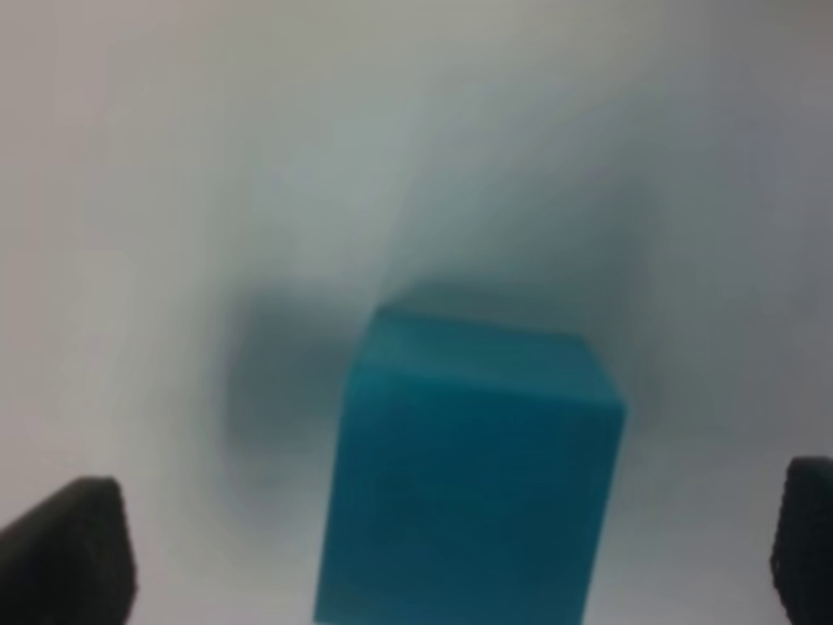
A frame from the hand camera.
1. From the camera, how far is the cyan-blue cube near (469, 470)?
approx. 0.113 m
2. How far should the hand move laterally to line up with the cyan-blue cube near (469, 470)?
right: 0.003 m
